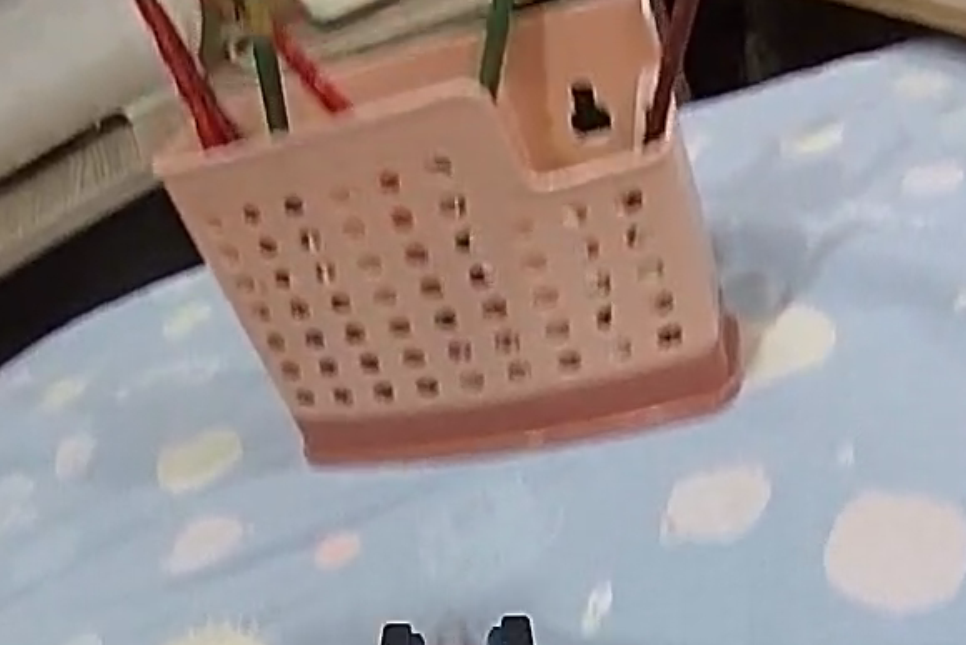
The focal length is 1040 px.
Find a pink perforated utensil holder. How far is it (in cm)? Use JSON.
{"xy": [448, 272], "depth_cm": 36.1}
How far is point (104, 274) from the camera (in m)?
0.772
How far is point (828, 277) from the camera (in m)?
0.408
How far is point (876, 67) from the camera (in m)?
0.564
